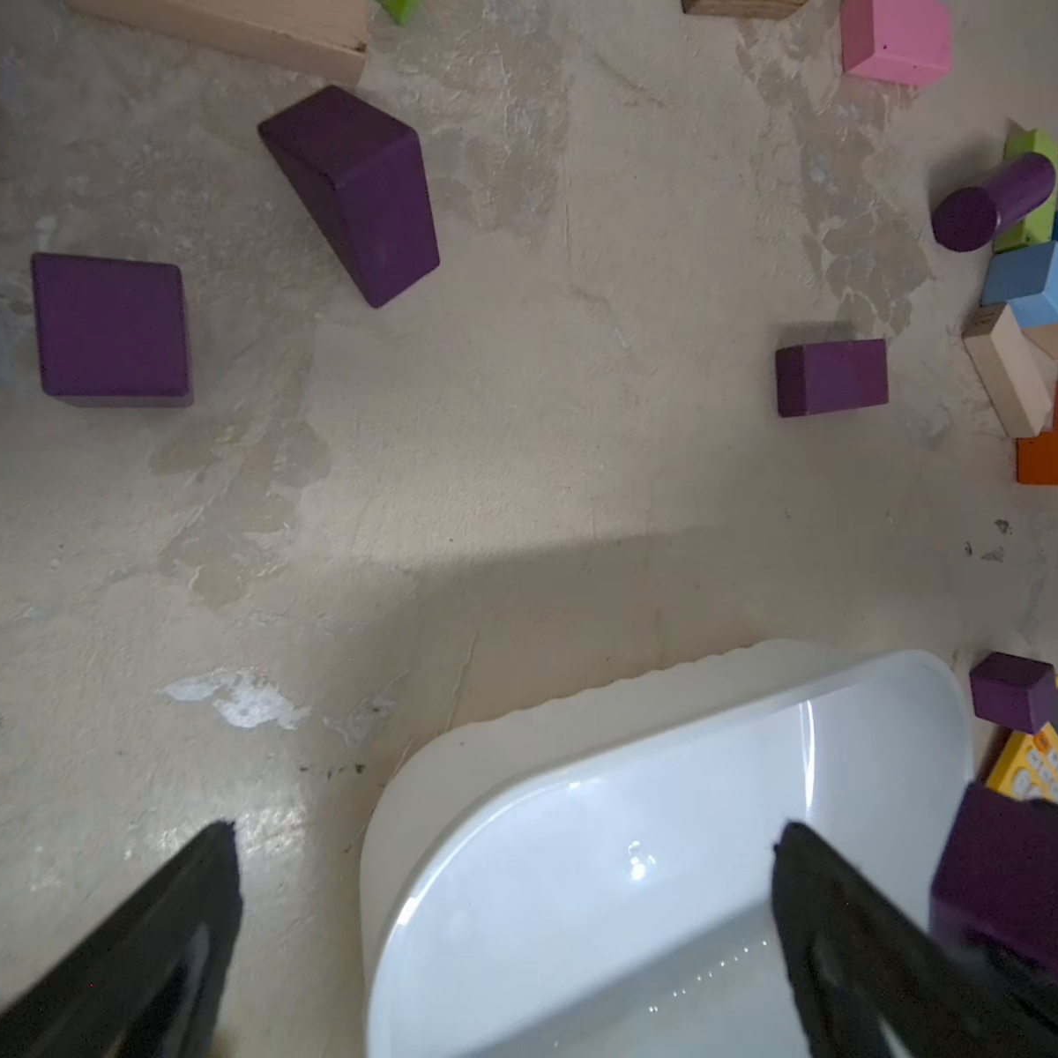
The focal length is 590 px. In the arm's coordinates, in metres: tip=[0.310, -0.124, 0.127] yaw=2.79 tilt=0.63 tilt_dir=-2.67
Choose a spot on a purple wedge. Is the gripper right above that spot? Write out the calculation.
Purple wedge: pixel (362, 194)
Going straight down, the gripper lands at: (360, 670)
Error right in the picture: about -0.004 m
Error up in the picture: about 0.131 m
Picture right, in the arm's axes = (cos(yaw), sin(yaw)) = (cos(2.79), sin(2.79)) = (-0.939, 0.344)
Picture up, in the arm's axes = (-sin(yaw), cos(yaw)) = (-0.344, -0.939)
Move = error right * picture right + error up * picture up = -0.004 * (-0.939, 0.344) + 0.131 * (-0.344, -0.939) = (-0.041, -0.124) m
Goal = tip + move = (0.310, -0.124) + (-0.041, -0.124) = (0.269, -0.248) m
Length of the move = sqrt((-0.041)^2 + (-0.124)^2) = 0.131 m
Lined up (within 0.02 m)? 0.131 >= 0.02, so no
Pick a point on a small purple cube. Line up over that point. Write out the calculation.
Small purple cube: pixel (1012, 690)
Going straight down, the gripper lands at: (360, 670)
Error right in the picture: about 0.361 m
Error up in the picture: about -0.052 m
Picture right, in the arm's axes = (cos(yaw), sin(yaw)) = (cos(2.79), sin(2.79)) = (-0.939, 0.344)
Picture up, in the arm's axes = (-sin(yaw), cos(yaw)) = (-0.344, -0.939)
Move = error right * picture right + error up * picture up = 0.361 * (-0.939, 0.344) + (-0.052) * (-0.344, -0.939) = (-0.321, 0.173) m
Goal = tip + move = (0.310, -0.124) + (-0.321, 0.173) = (-0.011, 0.049) m
Length of the move = sqrt((-0.321)^2 + 0.173^2) = 0.365 m
Lined up before moving (within 0.02 m)? 0.365 >= 0.02, so no
